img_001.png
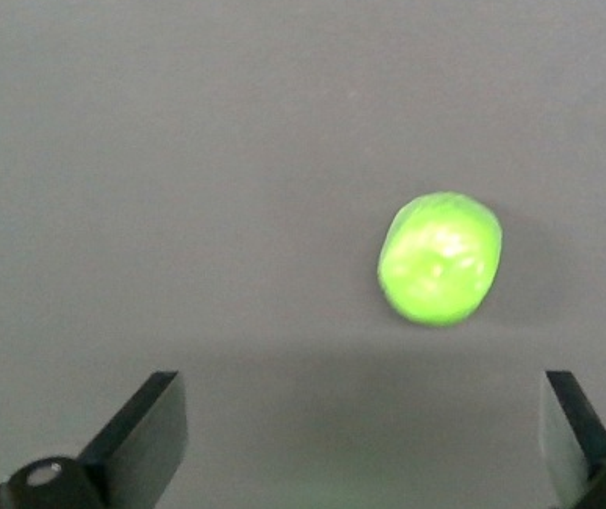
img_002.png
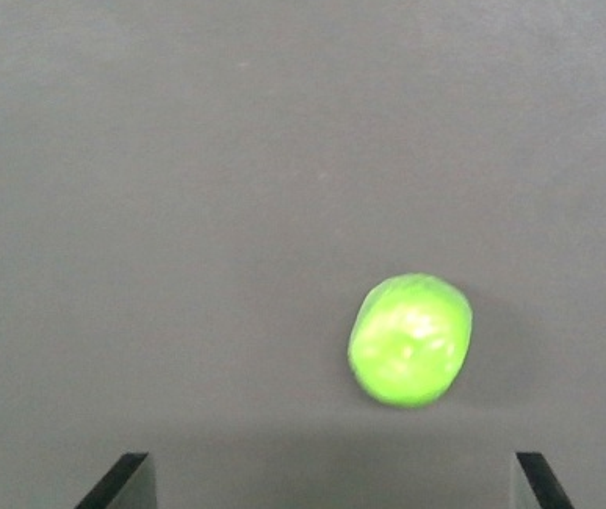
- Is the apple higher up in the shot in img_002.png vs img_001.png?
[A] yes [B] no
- [B]
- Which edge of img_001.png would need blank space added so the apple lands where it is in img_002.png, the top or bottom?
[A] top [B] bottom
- [A]
